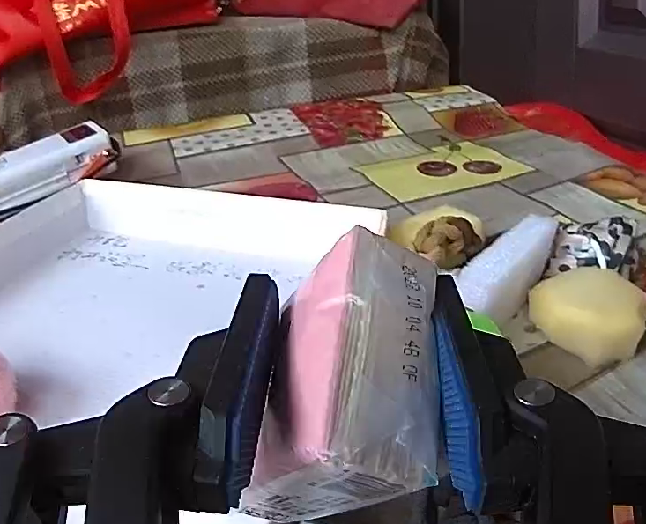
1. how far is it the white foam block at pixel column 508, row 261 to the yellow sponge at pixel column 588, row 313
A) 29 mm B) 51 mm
B
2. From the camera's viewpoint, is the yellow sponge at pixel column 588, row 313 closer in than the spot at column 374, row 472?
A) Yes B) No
B
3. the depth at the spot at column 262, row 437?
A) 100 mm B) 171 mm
A
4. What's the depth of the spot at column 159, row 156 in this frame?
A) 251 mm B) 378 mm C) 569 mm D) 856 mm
C
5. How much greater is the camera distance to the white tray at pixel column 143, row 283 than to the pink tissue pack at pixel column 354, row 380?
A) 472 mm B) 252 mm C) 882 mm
B
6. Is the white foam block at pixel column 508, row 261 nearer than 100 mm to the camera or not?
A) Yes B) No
B
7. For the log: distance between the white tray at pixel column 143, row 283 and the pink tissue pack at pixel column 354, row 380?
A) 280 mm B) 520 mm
A
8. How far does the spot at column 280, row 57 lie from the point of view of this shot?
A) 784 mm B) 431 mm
A
